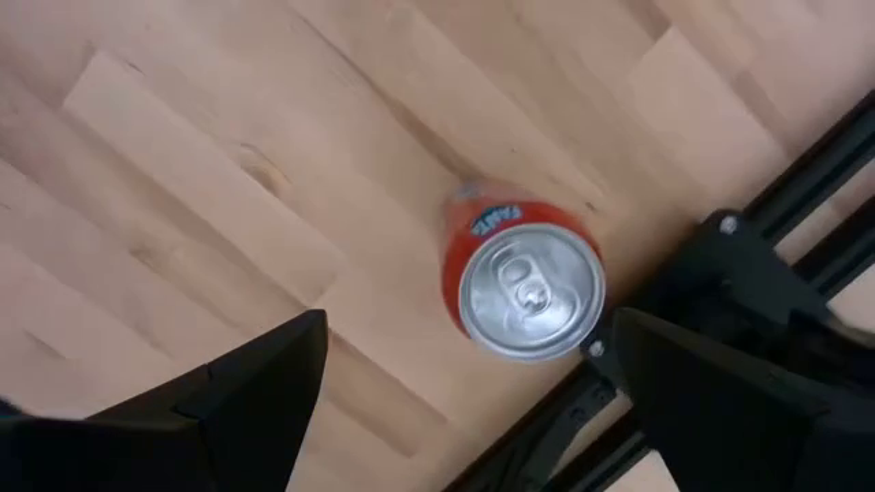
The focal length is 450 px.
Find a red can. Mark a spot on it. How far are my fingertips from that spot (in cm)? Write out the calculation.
Where the fingertips would meet: at (476, 324), depth ≈ 10.9 cm
Red can: at (527, 279), depth ≈ 15.6 cm
Ahead = object depth - fingertip depth = 15.6 - 10.9 = 4.7 cm
Right of the fingertips ≈ 2.2 cm
Down from the fingertips ≈ -0.8 cm
Straight-line distance = sqrt(ahead^2 + right^2 + down^2) = sqrt(4.7^2 + 2.2^2 + (-0.8)^2) = 5.3 cm
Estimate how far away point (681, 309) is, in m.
0.255
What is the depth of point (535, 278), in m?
0.157
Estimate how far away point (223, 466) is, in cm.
6.4
